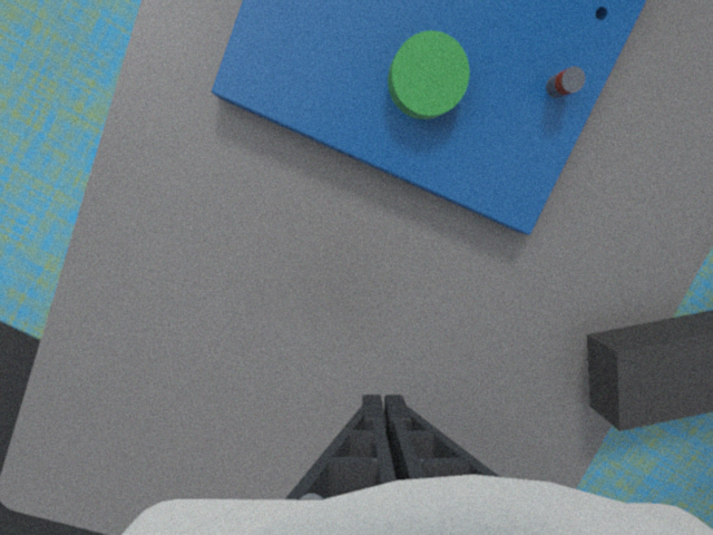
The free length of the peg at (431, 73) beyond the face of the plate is 0.009 m.
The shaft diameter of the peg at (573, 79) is 0.009 m.
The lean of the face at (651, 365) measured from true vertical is 90°.
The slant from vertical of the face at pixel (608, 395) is 0°.
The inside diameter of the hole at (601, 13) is 0.005 m.
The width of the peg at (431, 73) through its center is 0.028 m.
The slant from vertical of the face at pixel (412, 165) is 90°.
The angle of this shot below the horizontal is 77°.
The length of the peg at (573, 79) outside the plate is 0.011 m.
